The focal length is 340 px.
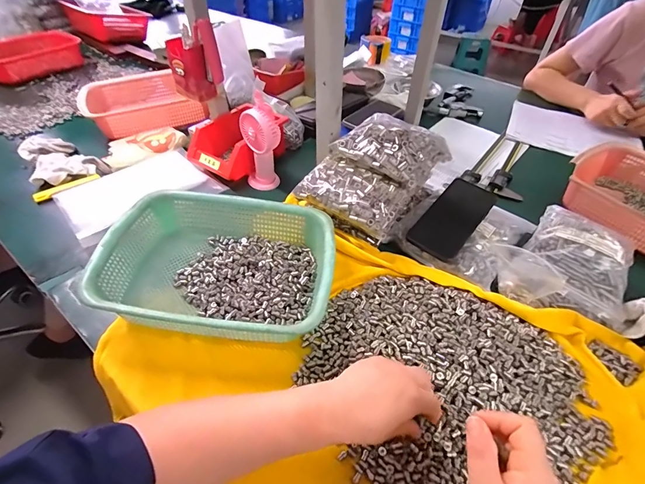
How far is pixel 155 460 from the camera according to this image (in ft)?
0.876

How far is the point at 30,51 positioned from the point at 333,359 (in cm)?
137.6

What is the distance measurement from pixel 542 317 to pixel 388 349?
0.222 m

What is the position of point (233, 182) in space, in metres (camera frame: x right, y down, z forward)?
(-0.179, -0.121, 0.693)

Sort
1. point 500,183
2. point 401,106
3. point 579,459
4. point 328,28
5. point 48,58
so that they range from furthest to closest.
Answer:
point 48,58 > point 401,106 > point 500,183 > point 328,28 > point 579,459

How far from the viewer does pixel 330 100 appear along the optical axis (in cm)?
53.4

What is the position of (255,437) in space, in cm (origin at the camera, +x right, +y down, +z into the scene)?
(-5.4, 15.8, 27.7)

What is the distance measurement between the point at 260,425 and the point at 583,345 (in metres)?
0.425

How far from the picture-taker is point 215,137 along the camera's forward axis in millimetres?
701

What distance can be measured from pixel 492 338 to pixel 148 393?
0.424m

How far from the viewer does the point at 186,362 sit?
423 mm

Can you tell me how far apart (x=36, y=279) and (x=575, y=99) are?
4.053 feet

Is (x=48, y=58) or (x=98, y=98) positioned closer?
(x=98, y=98)

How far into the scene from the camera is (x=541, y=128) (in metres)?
0.871

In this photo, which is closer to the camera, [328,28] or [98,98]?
[328,28]

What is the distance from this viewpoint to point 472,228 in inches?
20.88

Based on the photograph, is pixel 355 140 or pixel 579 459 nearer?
pixel 579 459

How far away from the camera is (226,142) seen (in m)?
0.723

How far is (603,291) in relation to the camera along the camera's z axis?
46.3 cm

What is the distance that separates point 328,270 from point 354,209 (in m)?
0.112

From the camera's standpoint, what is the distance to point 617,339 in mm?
452

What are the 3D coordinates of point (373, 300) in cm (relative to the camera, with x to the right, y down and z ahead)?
(7.1, 8.3, 48.5)

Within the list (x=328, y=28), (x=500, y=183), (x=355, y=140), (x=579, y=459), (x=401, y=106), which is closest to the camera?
(x=579, y=459)
